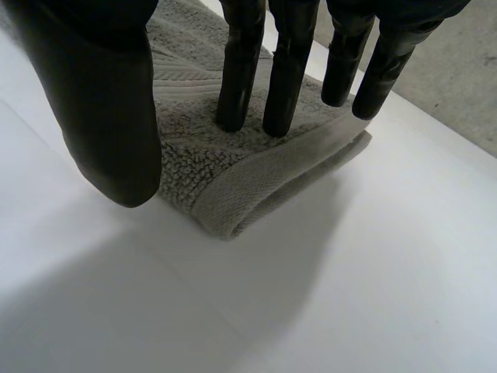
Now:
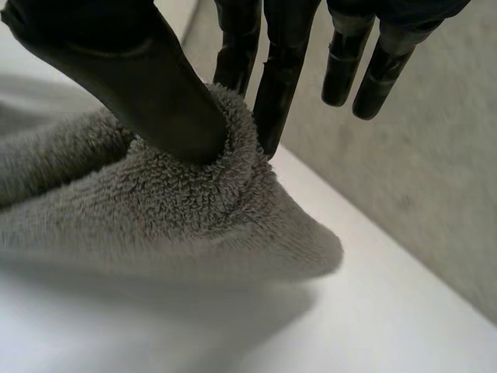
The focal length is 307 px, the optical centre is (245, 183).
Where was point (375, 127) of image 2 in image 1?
out of view
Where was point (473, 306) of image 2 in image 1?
[432, 116]
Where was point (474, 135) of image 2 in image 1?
out of view
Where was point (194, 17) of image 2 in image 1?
out of view
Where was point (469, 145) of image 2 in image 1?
out of view
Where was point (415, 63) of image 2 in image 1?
out of view
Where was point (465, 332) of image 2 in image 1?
[422, 128]
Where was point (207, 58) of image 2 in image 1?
out of view
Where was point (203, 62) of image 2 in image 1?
out of view
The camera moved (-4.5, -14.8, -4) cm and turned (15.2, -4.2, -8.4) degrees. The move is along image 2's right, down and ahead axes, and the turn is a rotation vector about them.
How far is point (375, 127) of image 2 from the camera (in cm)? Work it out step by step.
Same point in image 1: out of view, so can't triangulate
Depth by eye ≈ 61.9 cm
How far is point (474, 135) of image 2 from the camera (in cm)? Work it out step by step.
Same point in image 1: out of view, so can't triangulate
Depth by eye ≈ 52.0 cm
